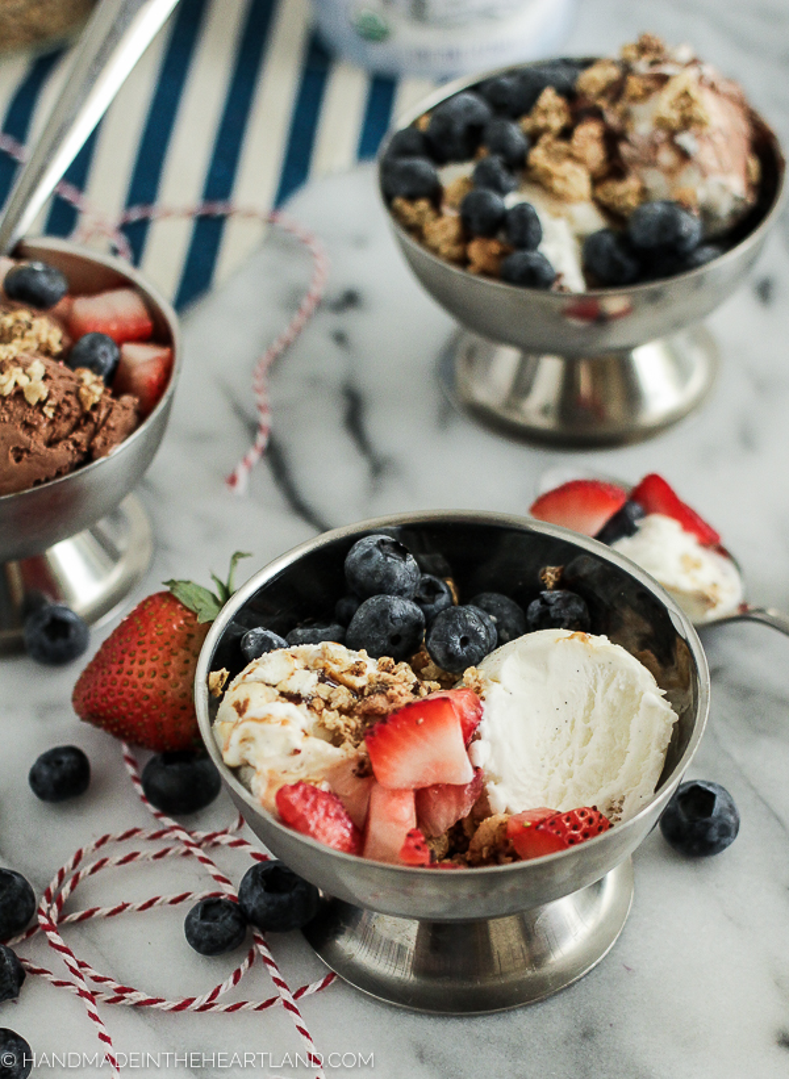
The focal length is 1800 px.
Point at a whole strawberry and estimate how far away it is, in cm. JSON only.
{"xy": [153, 666], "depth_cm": 35.8}
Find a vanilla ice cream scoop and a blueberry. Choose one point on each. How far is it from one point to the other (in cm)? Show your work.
Vanilla ice cream scoop: at (570, 724), depth ≈ 32.8 cm
Blueberry: at (276, 898), depth ≈ 33.2 cm
Difference in the image plane ≈ 6.3 cm
Depth difference = 33.2 - 32.8 = 0.4 cm
Distance = √(difference in the image plane² + depth difference²) = √(6.3² + 0.4²) = 6.3 cm
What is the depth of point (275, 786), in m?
0.306
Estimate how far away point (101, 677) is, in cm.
36.3
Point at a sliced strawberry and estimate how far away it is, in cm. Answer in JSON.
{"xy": [420, 745], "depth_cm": 30.4}
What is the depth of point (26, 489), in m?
0.366
